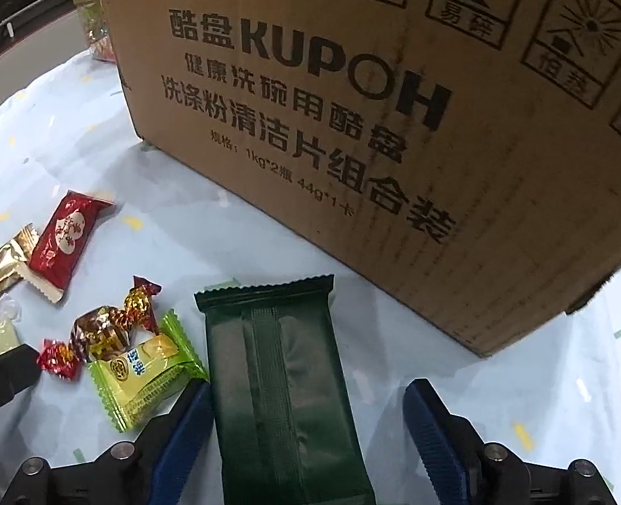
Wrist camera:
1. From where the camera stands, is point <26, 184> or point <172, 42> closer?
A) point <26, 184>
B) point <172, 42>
B)
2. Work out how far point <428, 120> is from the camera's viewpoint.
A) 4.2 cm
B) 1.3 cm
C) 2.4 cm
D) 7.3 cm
D)
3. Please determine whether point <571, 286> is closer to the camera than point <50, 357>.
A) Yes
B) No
A)
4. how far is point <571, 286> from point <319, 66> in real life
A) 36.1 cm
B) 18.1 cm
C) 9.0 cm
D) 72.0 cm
C)
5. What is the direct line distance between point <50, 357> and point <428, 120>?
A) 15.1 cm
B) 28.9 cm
A)
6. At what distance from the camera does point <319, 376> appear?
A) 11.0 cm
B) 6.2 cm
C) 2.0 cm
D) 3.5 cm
A)
